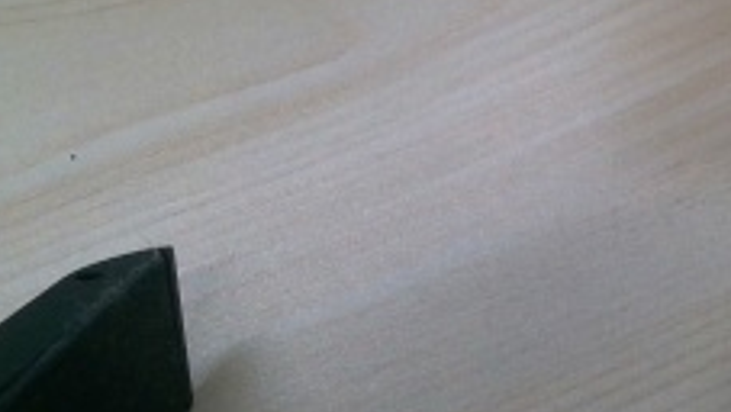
Measure how far the spot at (339, 40) and the spot at (162, 403) are from each other. I need it in centimeters. Round it. Don't use digits.
Seven centimetres
Which is at a greater distance from the camera, the spot at (484, 175) or the spot at (162, 403)?
The spot at (484, 175)
What distance is there between the spot at (484, 175) and the spot at (249, 284)? I need it in centimeters. Round it. Don't use digits.
Four centimetres
Along the viewing direction, how far away is the spot at (339, 40)? I need it in centimeters. Round it. Don't use digits.
Thirteen centimetres
What is the true 3D distance from the spot at (523, 146) to the spot at (677, 20)? I need it in centimeters. Round it. Don't use digits.
Four centimetres
